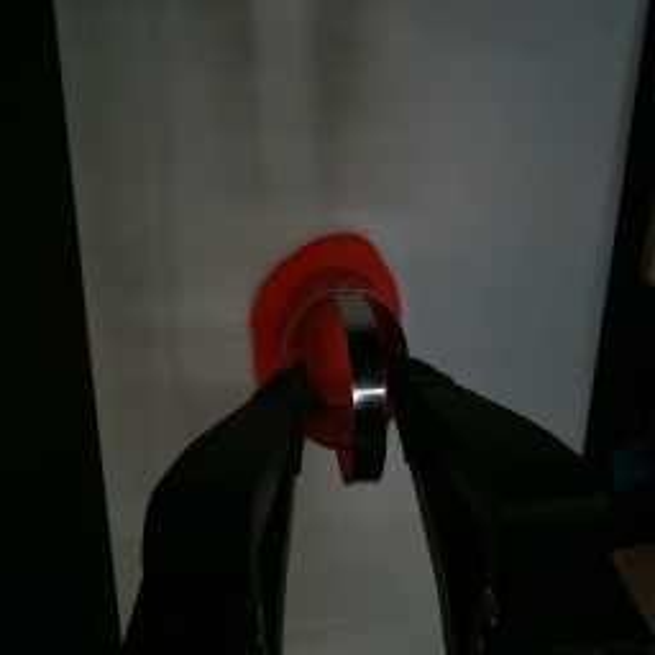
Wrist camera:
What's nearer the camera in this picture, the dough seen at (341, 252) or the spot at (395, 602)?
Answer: The dough seen at (341, 252) is closer to the camera.
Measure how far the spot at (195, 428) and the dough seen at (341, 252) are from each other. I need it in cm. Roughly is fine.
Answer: ~11 centimeters
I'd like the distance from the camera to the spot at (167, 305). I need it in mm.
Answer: The depth is 204 millimeters.
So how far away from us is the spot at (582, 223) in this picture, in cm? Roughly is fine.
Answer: The camera is 22 centimeters from the spot at (582, 223).
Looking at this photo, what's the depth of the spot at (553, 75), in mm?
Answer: The spot at (553, 75) sits about 205 millimeters away.
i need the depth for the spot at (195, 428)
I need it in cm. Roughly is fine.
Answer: Looks like 22 centimeters.
